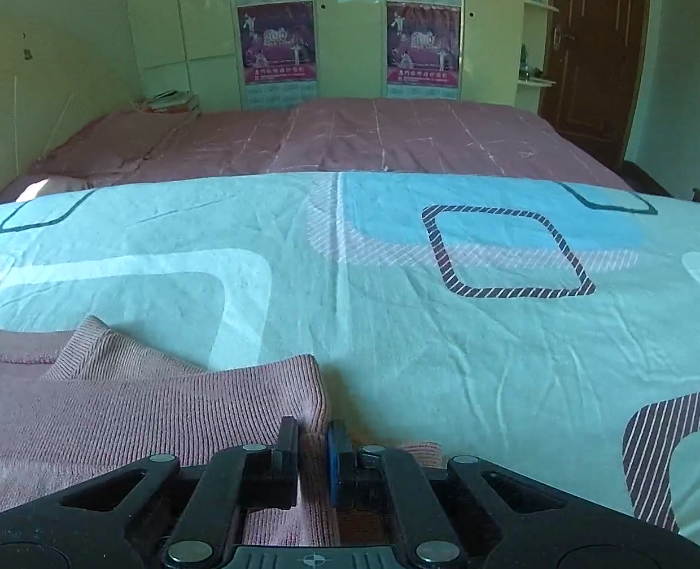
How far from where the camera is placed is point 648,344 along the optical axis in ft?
0.681

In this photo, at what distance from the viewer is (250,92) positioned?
2114 mm

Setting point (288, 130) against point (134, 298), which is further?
point (288, 130)

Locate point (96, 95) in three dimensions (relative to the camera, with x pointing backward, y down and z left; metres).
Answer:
(-1.588, -0.933, 1.161)

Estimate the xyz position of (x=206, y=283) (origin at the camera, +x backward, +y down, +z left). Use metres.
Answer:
(-0.246, -0.002, 0.086)

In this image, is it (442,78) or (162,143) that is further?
(442,78)

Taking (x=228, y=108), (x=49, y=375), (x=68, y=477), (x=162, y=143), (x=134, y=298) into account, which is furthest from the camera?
(x=228, y=108)

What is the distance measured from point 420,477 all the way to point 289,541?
60 mm

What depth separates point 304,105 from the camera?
1.574 meters

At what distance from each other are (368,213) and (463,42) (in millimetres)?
2154

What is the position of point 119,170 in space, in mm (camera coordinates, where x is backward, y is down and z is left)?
(-1207, -396, 746)

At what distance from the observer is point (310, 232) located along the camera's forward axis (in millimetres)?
289

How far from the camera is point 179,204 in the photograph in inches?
13.03

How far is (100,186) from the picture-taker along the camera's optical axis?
110.7 cm

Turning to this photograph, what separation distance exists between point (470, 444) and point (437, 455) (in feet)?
0.103

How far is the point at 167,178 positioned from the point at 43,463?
1154mm

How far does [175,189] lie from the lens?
0.354m

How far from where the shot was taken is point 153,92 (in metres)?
2.069

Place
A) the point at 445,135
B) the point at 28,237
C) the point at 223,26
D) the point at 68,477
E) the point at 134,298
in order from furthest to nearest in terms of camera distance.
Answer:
the point at 223,26 → the point at 445,135 → the point at 28,237 → the point at 134,298 → the point at 68,477

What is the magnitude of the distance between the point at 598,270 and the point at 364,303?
174 millimetres

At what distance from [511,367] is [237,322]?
0.472ft

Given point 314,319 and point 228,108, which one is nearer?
point 314,319

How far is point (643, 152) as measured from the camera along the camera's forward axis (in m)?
2.549
